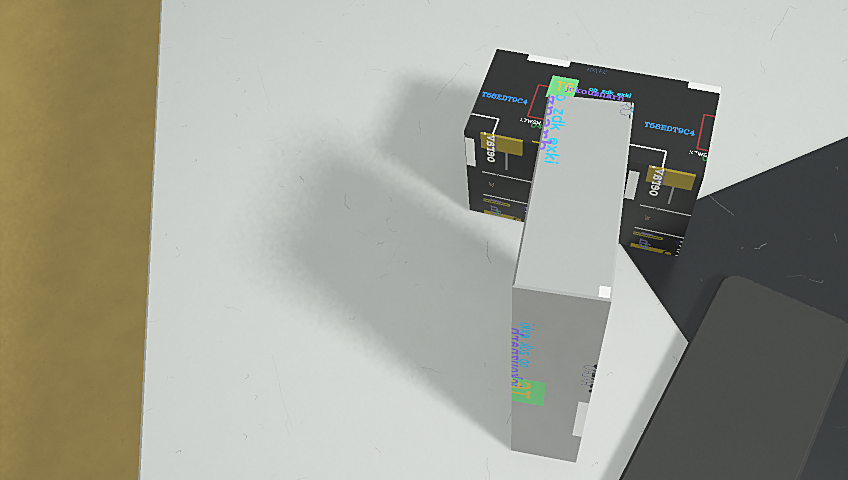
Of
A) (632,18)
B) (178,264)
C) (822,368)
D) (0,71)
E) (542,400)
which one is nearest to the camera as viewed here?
(542,400)

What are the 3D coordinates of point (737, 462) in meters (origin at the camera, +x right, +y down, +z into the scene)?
(0.151, 0.107, 0.385)

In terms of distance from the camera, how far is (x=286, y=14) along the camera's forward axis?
1.991 feet

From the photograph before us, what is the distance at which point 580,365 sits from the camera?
1.005ft

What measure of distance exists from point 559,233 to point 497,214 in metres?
0.207

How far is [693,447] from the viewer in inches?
15.39

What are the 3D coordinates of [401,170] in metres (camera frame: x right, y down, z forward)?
(-0.014, -0.045, 0.514)

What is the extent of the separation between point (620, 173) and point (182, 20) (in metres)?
0.439

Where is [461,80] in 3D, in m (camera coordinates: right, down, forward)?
(0.026, -0.110, 0.553)

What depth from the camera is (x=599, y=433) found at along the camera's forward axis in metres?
0.409

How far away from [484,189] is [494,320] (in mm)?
77

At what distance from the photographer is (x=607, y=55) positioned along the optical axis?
0.554m

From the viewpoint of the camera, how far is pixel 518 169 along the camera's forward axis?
17.33 inches

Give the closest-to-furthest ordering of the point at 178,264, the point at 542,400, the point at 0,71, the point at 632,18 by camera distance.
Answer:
the point at 542,400
the point at 178,264
the point at 632,18
the point at 0,71

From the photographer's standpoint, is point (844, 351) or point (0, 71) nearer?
point (844, 351)

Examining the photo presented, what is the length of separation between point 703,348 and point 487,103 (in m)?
0.173

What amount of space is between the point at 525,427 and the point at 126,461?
84.3 centimetres

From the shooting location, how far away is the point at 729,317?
1.400 ft

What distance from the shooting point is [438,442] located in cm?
41.4

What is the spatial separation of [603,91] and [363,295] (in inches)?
6.98

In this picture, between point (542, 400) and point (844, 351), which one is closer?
point (542, 400)

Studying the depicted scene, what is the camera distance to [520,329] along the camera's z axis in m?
0.292
